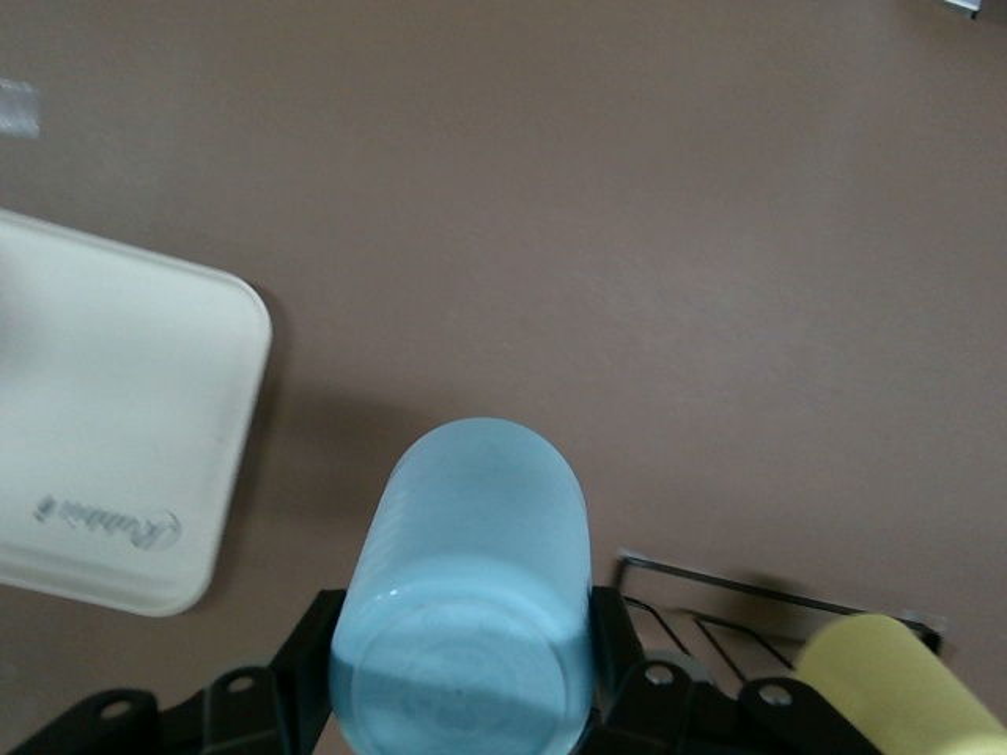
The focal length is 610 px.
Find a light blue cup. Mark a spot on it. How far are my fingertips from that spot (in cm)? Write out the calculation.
Where the fingertips would meet: at (470, 614), depth ≈ 16.4 cm
Light blue cup: at (463, 637), depth ≈ 12.4 cm
Ahead = object depth − fingertip depth = 12.4 − 16.4 = -4.0 cm
Right of the fingertips ≈ 0.1 cm
Down from the fingertips ≈ -1.0 cm
Distance = √(ahead² + right² + down²) = √((-4.0)² + 0.1² + (-1.0)²) = 4.1 cm
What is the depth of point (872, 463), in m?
0.411
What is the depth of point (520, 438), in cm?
19.4
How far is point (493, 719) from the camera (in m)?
0.127
